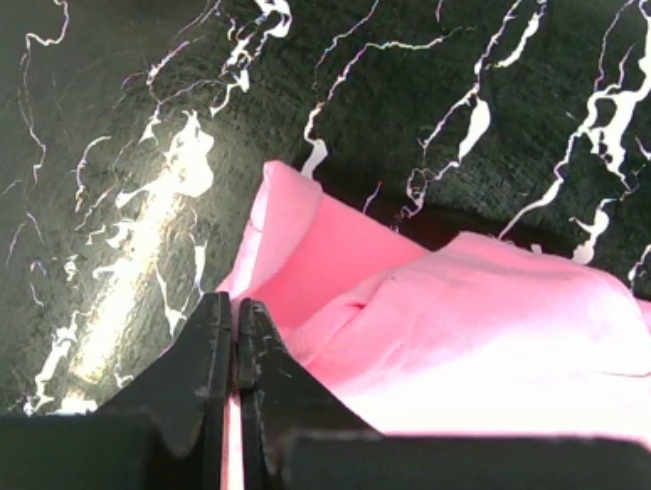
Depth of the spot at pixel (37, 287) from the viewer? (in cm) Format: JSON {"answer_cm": 31.3}
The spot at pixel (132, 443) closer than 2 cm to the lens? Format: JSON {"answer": false}
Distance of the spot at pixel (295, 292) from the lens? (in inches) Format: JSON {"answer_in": 11.3}
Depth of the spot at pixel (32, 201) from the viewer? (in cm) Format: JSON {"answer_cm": 30.6}
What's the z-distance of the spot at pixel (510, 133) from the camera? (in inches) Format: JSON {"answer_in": 11.8}
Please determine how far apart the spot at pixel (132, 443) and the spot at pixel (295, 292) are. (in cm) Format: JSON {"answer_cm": 25.1}
